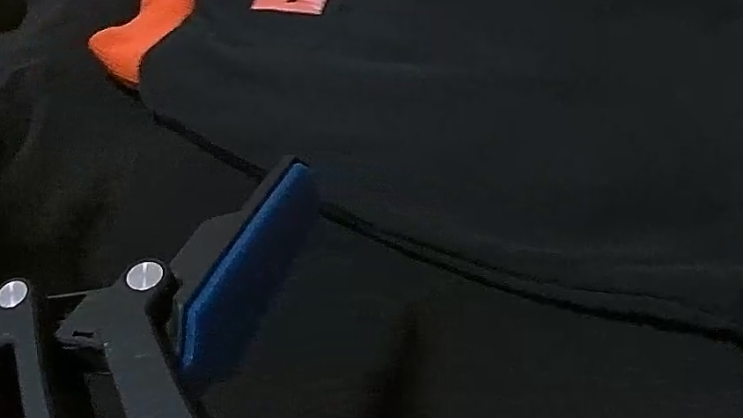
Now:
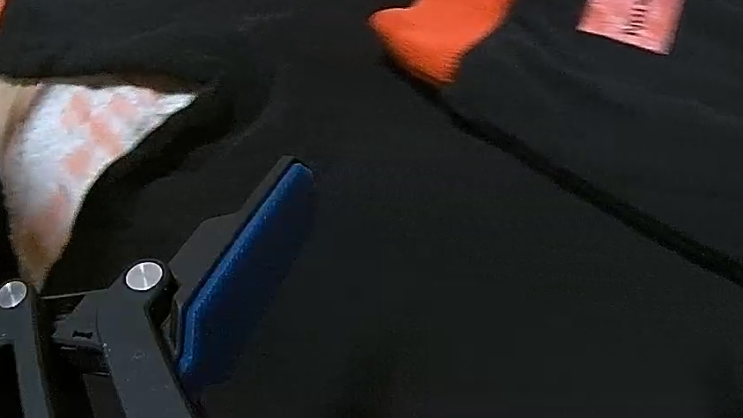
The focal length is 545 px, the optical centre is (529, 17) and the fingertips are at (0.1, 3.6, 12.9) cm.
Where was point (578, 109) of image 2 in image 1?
[221, 86]
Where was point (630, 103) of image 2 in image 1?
[276, 71]
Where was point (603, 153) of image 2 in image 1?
[237, 124]
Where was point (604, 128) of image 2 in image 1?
[240, 100]
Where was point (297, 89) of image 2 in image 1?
[48, 118]
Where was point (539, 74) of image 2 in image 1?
[203, 60]
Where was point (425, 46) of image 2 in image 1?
[123, 56]
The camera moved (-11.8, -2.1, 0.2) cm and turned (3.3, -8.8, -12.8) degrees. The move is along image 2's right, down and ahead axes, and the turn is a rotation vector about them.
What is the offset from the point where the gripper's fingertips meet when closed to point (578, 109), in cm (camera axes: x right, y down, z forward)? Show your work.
Same point in image 1: (221, 86)
Lens distortion: too large to triangulate
Estimated depth ≈ 20.9 cm
Right of the camera = (x - centre x) · depth / focal length = (578 - 529) · 20.9 / 545 = 1.9 cm
Down from the camera = (y - centre y) · depth / focal length = (109 - 17) · 20.9 / 545 = 3.5 cm
From the fingertips = (right, down, depth) - fingertips = (1.9, 3.5, 20.9) - (0.1, 3.6, 12.9) = (1.8, -0.1, 8.0) cm
Is that point where the fingertips would close? no
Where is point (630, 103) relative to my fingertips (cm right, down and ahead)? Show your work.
Same point in image 1: (276, 71)
Lens distortion: too large to triangulate
Estimated depth ≈ 21.5 cm
Right of the camera ≈ 4.1 cm
Down from the camera ≈ 3.5 cm
From the fingertips = (right, down, depth) - fingertips = (4.1, 3.5, 21.5) - (0.1, 3.6, 12.9) = (4.0, -0.1, 8.6) cm
Is that point where the fingertips would close? no
